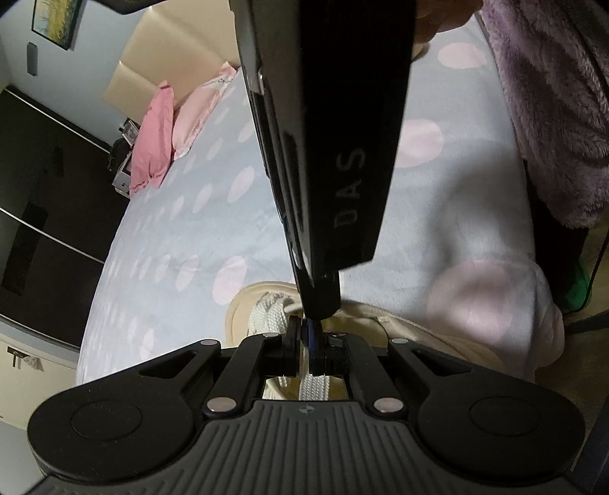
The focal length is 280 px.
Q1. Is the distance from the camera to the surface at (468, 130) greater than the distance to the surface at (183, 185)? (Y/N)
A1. N.

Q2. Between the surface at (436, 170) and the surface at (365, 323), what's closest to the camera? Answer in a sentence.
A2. Depth-wise, of the surface at (436, 170) and the surface at (365, 323), the nearer is the surface at (365, 323).

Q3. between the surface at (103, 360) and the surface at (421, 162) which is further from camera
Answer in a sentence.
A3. Of the two, the surface at (103, 360) and the surface at (421, 162), the farther is the surface at (103, 360).

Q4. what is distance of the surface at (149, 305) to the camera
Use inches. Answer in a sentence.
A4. In this image, the depth of the surface at (149, 305) is roughly 22.1 inches.

